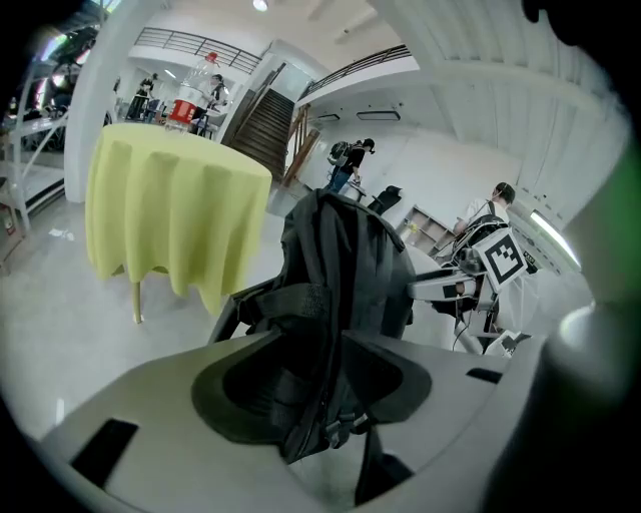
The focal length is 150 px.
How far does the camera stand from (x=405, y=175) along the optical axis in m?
2.036

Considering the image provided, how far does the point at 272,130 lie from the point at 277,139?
0.304m

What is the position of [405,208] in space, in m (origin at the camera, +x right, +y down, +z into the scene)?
(1.254, -0.673, 1.982)

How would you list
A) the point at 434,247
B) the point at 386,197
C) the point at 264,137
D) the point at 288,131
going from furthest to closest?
the point at 288,131
the point at 264,137
the point at 386,197
the point at 434,247

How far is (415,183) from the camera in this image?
6.256ft

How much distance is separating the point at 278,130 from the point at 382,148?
2490 millimetres

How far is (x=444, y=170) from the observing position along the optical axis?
1.585 metres

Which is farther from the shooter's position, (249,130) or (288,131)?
(288,131)

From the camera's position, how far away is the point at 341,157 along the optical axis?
6.717ft

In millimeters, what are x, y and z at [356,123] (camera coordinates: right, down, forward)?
(932, -3327, 3055)

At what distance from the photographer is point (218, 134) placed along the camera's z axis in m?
1.712

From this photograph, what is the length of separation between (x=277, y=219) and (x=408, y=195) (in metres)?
1.904

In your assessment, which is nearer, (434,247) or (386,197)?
(434,247)

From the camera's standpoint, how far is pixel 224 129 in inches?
66.10

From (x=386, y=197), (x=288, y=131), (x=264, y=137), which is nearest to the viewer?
(x=386, y=197)

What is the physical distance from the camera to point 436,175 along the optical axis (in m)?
1.675

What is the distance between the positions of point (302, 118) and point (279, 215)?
3.401 meters

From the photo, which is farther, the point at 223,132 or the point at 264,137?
the point at 264,137

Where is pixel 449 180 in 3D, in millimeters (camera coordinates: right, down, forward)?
(1745, -997, 1534)

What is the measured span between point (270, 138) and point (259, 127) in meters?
0.371

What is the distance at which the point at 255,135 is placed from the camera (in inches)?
99.47

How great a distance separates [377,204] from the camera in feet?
6.832

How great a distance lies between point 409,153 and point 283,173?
2367 millimetres
